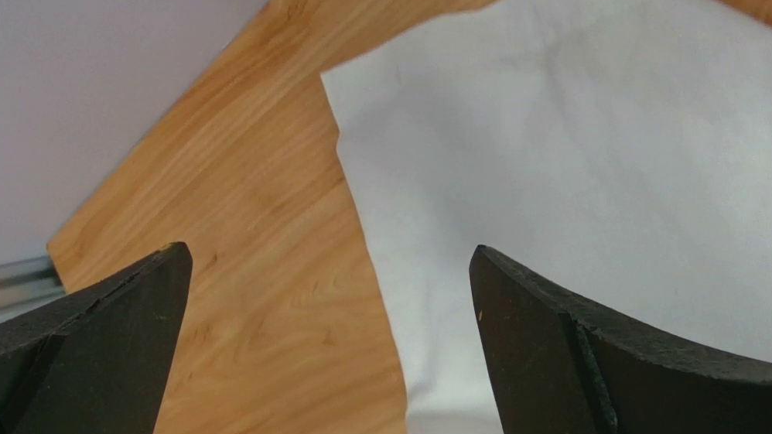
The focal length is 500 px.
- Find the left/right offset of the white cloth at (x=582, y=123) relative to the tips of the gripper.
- right: 9.9 cm
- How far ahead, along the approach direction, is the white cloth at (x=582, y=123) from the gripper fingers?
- ~6.9 cm
